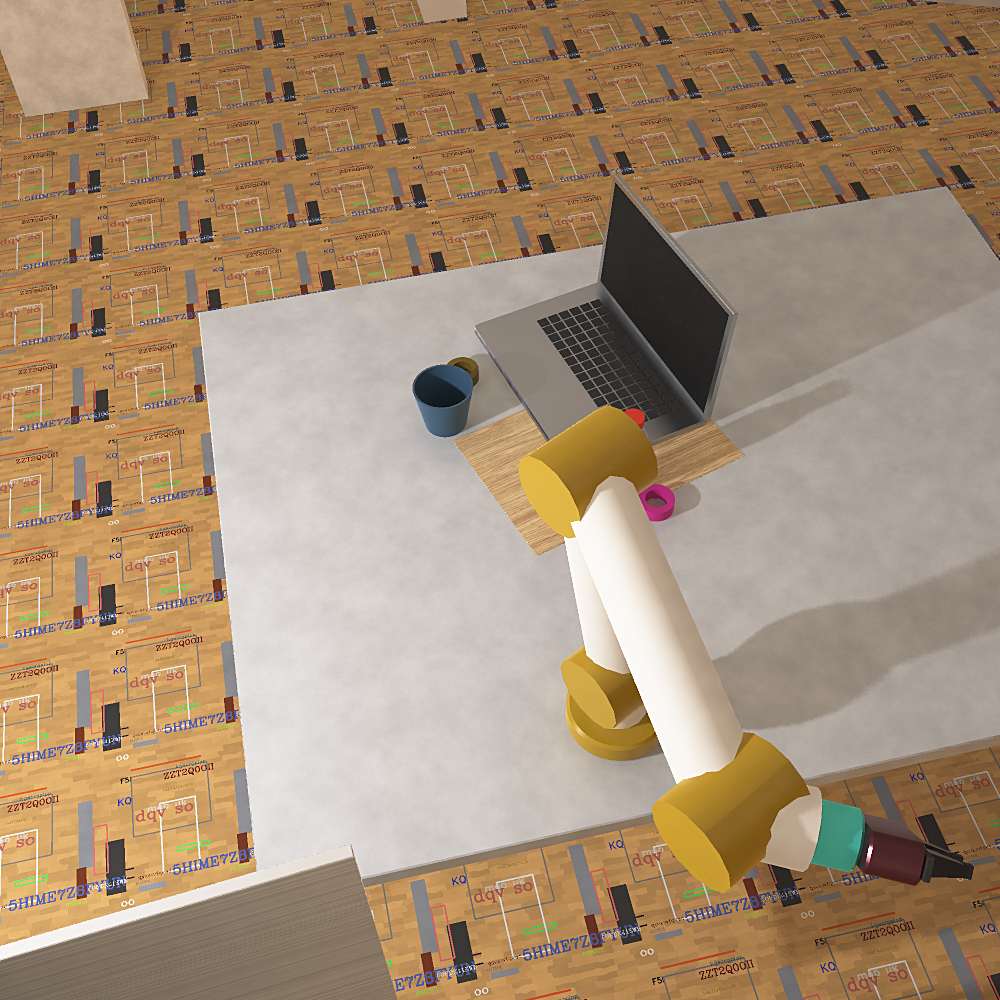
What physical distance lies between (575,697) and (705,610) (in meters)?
0.261

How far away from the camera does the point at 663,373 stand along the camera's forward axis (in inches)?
75.03

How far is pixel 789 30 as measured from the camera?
3.605m

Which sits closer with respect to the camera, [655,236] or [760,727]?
[760,727]

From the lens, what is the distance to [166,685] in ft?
7.622

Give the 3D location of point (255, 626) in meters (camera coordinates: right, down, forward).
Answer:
(-0.324, 0.168, 1.659)

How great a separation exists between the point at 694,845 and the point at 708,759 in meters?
0.074

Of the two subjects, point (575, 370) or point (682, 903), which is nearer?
point (575, 370)

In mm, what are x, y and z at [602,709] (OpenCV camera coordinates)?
(118, 241, 1441)

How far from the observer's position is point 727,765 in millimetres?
1092

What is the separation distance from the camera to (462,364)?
1.929 m

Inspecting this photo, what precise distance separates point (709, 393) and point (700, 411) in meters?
0.047

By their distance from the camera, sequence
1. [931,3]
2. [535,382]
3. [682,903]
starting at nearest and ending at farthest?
[535,382] → [682,903] → [931,3]

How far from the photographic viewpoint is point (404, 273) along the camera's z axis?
3.007 m

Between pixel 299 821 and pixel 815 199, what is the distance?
2.251 metres

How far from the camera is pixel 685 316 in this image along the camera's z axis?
5.928 ft

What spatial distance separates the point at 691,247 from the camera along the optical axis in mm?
2101
